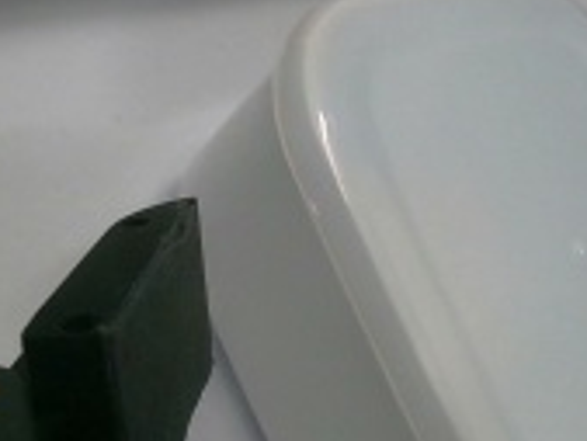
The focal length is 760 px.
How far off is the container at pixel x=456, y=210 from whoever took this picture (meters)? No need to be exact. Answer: 0.13
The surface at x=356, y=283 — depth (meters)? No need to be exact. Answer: 0.12
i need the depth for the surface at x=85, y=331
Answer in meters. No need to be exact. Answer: 0.07
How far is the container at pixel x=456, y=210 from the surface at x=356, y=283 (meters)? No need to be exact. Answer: 0.03
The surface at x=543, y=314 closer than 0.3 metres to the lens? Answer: Yes
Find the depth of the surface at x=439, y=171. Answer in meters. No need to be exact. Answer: 0.13
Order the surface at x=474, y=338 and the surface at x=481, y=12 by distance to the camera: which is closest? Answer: surface at x=474, y=338
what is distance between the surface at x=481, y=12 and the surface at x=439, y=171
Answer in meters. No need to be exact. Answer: 0.05
